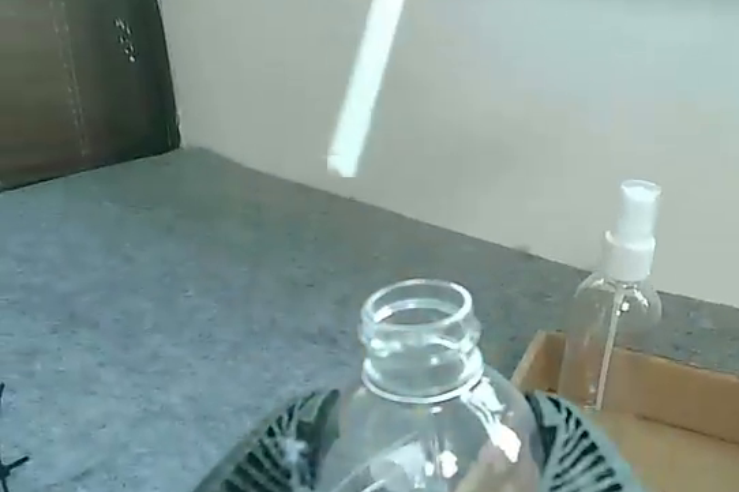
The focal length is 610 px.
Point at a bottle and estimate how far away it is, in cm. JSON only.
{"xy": [616, 303], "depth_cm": 28.0}
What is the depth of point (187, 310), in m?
0.42
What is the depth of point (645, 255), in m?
0.27
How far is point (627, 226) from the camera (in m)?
0.26
